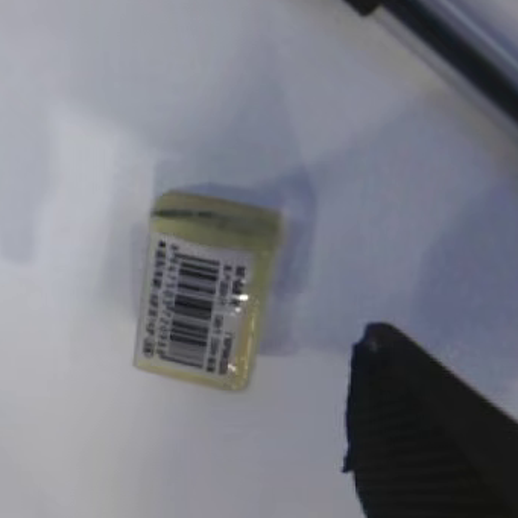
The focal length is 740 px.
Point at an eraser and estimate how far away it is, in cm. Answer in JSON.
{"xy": [207, 290], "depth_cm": 12.9}
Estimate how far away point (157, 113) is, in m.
0.13
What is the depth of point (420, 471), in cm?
9.1
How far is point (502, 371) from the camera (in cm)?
13.5
